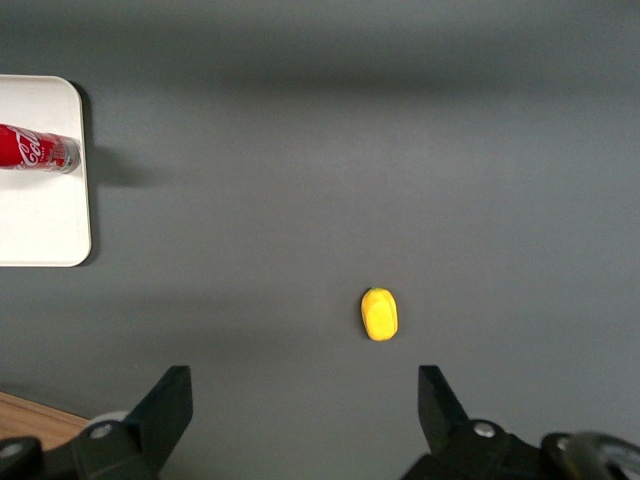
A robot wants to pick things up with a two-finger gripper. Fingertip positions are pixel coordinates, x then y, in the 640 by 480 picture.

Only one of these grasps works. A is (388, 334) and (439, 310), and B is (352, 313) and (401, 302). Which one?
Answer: B

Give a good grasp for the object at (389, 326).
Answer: [[354, 311], [400, 310]]

